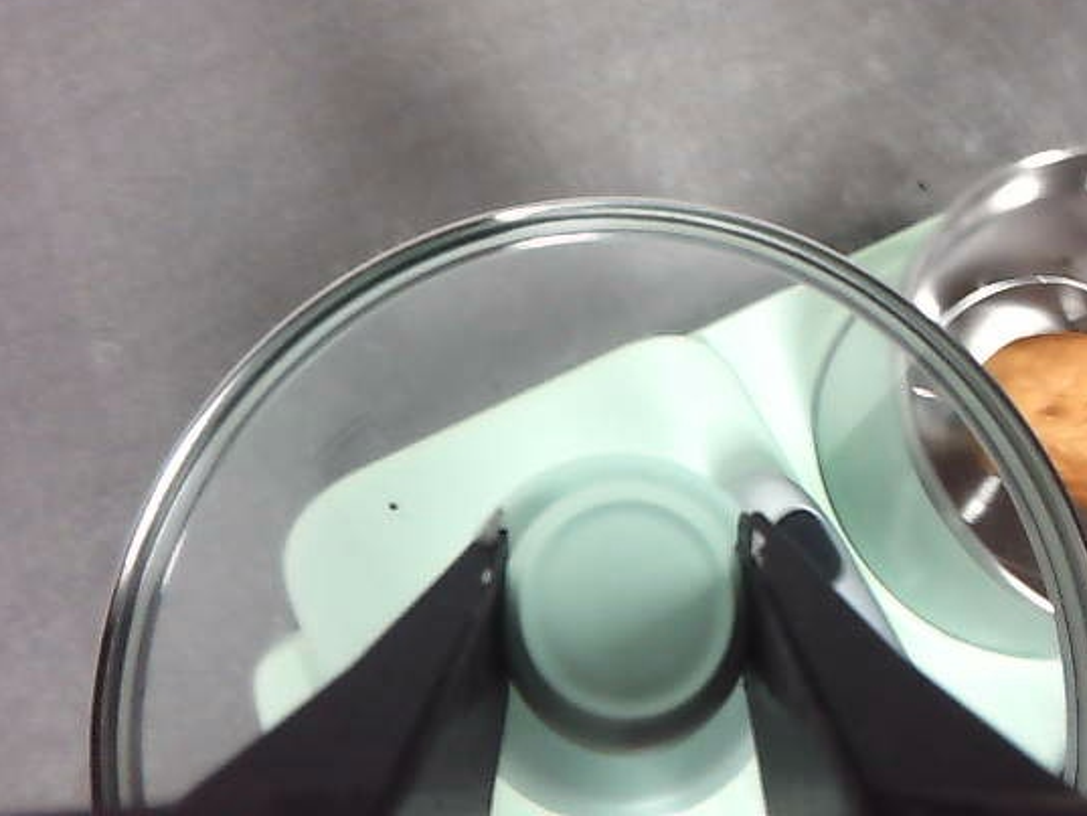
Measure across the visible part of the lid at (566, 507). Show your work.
Actual size ~ 14.8 cm
Edge pixels: (146, 507), (1069, 507)
Size in the image = 1069 - 146 = 923 px
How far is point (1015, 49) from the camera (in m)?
0.476
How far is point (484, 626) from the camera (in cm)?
9.8
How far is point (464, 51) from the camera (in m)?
0.453
